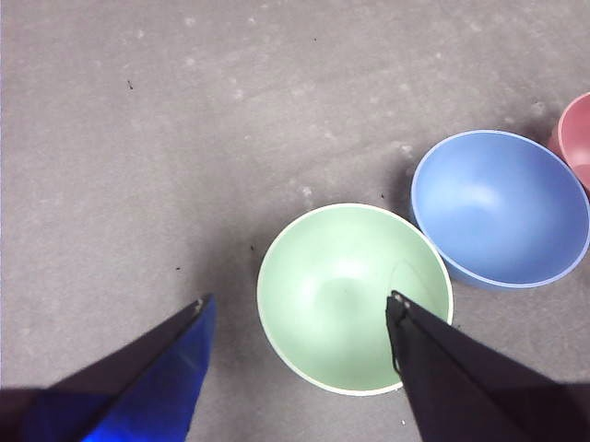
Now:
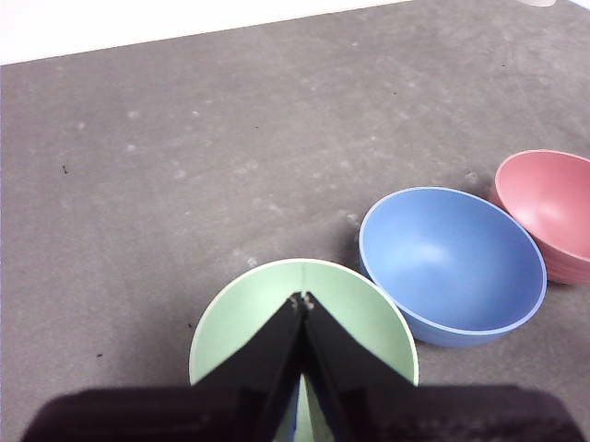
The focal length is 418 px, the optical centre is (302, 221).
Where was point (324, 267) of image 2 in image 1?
[379, 215]
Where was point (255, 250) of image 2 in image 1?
[310, 180]
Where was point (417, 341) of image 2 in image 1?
[454, 280]
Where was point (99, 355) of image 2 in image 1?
[177, 268]
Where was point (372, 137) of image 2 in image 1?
[437, 55]
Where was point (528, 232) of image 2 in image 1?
[583, 187]
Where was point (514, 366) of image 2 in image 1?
[543, 306]
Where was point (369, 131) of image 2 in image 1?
[434, 46]
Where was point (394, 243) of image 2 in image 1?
[445, 183]
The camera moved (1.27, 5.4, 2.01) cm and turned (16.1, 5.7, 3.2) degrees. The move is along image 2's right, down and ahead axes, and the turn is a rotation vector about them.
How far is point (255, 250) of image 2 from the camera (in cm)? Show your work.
Match in image 1: (310, 180)
Lens distortion: small
With the camera's turn undone = (310, 180) rotated by (-16.1, -5.7, -3.2) degrees = (269, 299)
Shift in y = 299 - 250 = 49 px
Pixels from centre = 299 - 221 = 78 px
Depth = (focal length * move down - pixels from centre * move ahead) / shift = (418 * 5.4 - 78 * 2.01) / 49 = (2257.2 - 156.78) / 49 = 2100.42 / 49 = 42.9 cm
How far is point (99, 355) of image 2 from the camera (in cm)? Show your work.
Match in image 1: (177, 268)
Lens distortion: small
With the camera's turn undone = (177, 268) rotated by (-16.1, -5.7, -3.2) degrees = (124, 408)
Shift in y = 408 - 355 = 53 px
Pixels from centre = 408 - 221 = 187 px
Depth = (focal length * move down - pixels from centre * move ahead) / shift = (418 * 5.4 - 187 * 2.01) / 53 = (2257.2 - 375.87) / 53 = 1881.33 / 53 = 35.5 cm
